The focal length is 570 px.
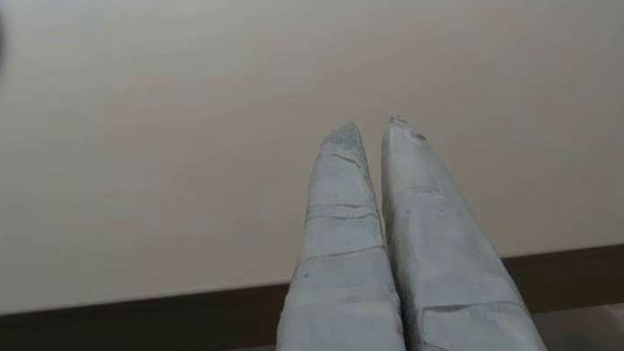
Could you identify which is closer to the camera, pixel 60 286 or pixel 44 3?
pixel 60 286

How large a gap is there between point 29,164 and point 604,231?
24.9 centimetres

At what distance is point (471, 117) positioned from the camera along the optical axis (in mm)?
262

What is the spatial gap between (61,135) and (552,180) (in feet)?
0.735

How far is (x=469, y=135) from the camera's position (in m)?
0.256

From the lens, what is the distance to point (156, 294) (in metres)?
0.216

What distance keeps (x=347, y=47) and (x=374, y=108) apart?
0.151 ft

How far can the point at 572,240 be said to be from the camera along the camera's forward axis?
0.717 ft

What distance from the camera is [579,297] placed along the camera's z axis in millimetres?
235

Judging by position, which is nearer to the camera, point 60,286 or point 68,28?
point 60,286

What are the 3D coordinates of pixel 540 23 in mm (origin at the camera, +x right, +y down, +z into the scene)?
(121, -80, 297)

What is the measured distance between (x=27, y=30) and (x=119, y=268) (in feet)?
0.571

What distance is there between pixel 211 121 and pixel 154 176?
39 millimetres

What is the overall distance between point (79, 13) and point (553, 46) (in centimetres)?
26.2

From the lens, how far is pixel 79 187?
0.837 ft

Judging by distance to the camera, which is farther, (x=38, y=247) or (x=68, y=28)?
(x=68, y=28)

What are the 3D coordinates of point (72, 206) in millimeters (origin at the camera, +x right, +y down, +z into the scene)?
(-102, 13, 249)

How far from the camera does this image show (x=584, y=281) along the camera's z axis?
23.0 cm

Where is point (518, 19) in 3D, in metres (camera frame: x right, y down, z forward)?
(0.111, -0.083, 0.300)

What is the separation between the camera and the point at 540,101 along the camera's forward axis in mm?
264

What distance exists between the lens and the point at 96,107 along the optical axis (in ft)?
0.935
